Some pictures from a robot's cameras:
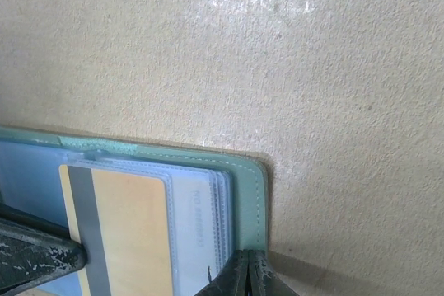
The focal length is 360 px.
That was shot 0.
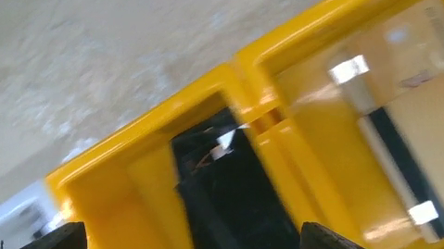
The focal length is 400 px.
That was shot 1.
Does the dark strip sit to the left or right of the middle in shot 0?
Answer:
left
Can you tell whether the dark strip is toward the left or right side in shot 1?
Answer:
right
